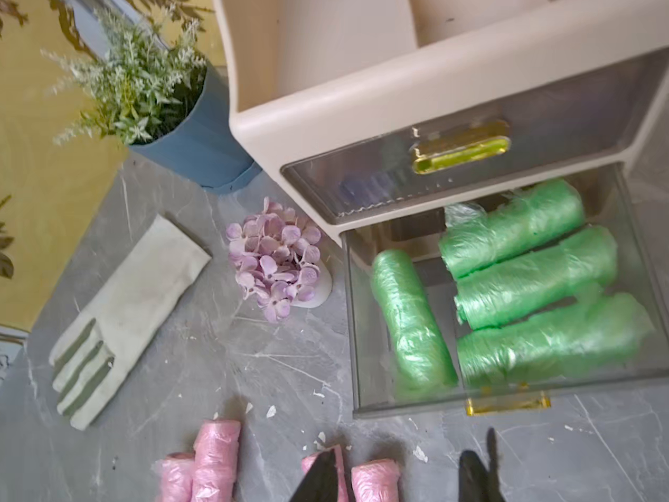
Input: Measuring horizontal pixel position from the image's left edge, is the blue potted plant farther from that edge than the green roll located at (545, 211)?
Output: No.
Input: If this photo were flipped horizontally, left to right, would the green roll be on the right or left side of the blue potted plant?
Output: Left.
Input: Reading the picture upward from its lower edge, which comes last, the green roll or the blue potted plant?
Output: The blue potted plant.
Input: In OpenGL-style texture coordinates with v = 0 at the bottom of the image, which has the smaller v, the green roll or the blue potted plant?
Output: The green roll.
